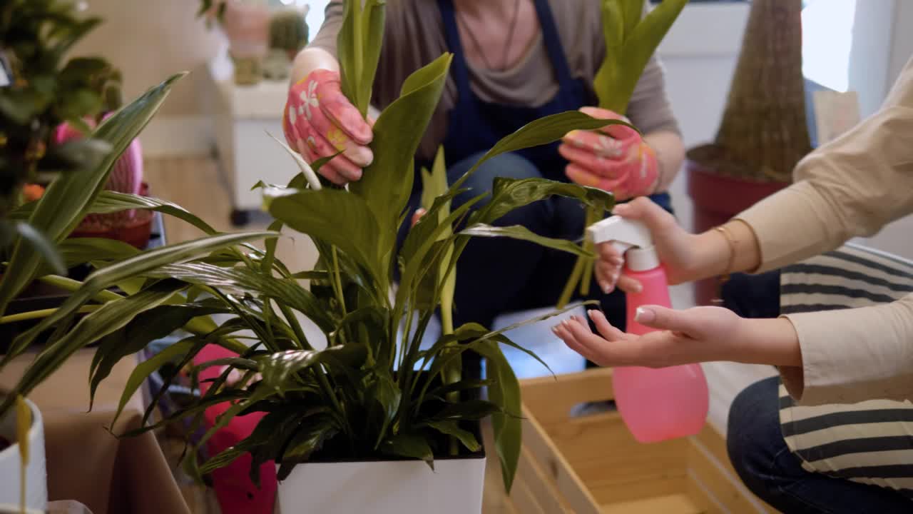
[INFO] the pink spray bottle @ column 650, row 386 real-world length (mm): 218
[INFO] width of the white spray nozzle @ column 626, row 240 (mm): 34
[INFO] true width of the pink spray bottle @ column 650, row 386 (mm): 80
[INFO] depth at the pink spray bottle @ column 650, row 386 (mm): 1287
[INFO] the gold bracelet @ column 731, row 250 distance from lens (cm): 136.9
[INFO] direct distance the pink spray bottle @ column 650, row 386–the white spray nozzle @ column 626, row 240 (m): 0.157
